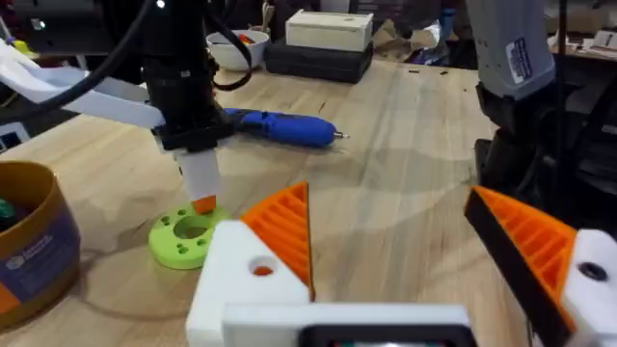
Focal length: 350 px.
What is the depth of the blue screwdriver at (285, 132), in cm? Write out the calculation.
Real span: about 4.6 cm
Endpoints: (284, 143), (287, 114)
Apparent span = sqrt((287 - 284)^2 + (143 - 114)^2) = 29 px
Distance = focal length * real span / apparent span = 350 * 4.6 / 29 = 55.5 cm
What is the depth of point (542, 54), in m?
0.364
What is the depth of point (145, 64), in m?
0.291
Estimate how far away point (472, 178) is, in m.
0.494
